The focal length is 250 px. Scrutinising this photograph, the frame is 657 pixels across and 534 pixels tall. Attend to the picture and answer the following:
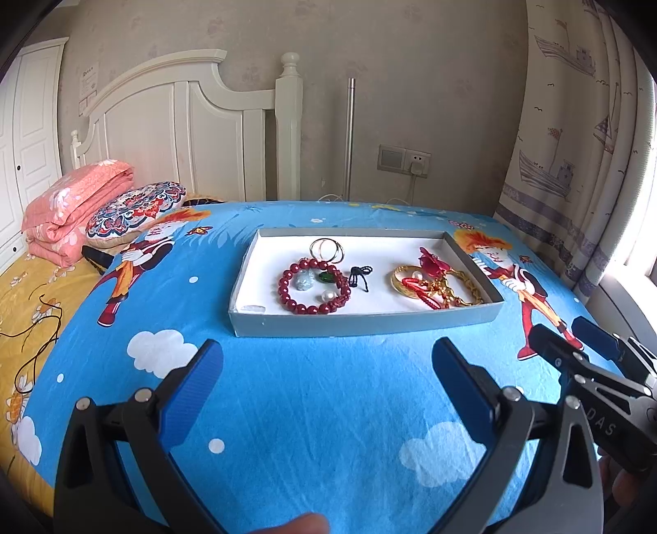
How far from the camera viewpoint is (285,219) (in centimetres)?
45.2

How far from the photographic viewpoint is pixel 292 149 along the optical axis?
0.75 meters

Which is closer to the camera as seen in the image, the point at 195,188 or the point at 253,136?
the point at 253,136

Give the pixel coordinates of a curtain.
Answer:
[575,144]

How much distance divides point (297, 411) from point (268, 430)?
0.094 feet

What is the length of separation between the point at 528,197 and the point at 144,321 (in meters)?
0.78

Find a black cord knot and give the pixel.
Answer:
(359,276)

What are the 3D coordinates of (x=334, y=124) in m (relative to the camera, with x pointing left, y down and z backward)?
(-0.025, -0.487, -0.745)

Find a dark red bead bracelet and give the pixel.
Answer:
(314,286)

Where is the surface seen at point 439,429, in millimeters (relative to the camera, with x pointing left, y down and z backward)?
(-90, 126, -158)

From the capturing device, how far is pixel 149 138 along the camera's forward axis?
0.79 meters

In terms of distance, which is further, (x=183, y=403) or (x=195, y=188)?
(x=195, y=188)

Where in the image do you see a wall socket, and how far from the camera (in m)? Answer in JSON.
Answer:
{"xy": [405, 160], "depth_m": 0.771}

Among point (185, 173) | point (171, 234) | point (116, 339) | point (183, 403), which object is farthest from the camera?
point (185, 173)

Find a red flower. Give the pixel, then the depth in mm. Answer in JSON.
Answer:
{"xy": [433, 263], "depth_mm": 295}

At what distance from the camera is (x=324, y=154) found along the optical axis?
808 millimetres

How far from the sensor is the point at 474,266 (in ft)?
0.99

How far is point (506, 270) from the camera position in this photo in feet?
1.16

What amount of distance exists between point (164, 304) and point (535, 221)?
759 mm

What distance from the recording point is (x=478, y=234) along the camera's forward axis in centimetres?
46.4

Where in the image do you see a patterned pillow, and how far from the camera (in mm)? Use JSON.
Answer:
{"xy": [136, 208], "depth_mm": 555}

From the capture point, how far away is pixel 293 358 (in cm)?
21.7

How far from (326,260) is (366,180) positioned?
0.59 m
